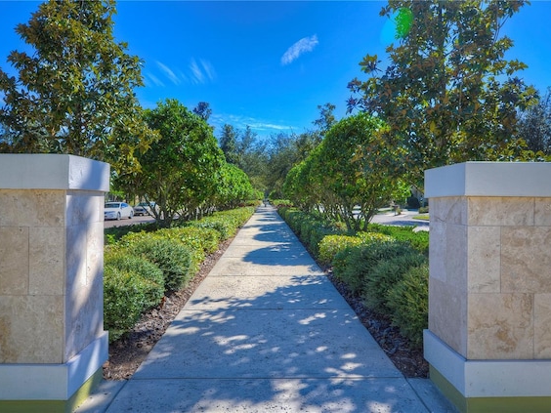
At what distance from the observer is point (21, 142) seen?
20.3 feet

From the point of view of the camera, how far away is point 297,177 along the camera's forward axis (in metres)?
17.2

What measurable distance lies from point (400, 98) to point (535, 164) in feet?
10.3

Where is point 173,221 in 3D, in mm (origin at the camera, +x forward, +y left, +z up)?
(13836, 4002, -575)

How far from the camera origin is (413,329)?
3584 millimetres

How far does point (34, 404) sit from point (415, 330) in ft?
10.8

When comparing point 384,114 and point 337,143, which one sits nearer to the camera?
point 384,114

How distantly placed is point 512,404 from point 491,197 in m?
1.47

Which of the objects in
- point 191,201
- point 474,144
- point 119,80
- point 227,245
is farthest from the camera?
point 191,201

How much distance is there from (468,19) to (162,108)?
7.96 metres

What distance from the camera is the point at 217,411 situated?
2577mm

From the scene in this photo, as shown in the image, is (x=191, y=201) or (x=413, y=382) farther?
(x=191, y=201)

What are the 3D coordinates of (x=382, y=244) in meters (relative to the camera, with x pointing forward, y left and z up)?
(5.89, -1.76, -0.63)

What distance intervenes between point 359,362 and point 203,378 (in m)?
1.45

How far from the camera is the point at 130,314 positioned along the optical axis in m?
3.65

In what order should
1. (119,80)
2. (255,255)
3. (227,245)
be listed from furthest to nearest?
(227,245) → (255,255) → (119,80)

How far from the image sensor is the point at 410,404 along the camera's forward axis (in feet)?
8.91

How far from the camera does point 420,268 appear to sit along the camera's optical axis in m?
4.17

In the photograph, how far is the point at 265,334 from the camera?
4.02m

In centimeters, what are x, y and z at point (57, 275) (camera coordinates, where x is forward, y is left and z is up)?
(244, 152, -48)

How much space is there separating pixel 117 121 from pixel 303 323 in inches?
195

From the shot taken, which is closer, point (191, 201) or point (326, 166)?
point (326, 166)

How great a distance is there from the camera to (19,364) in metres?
2.45
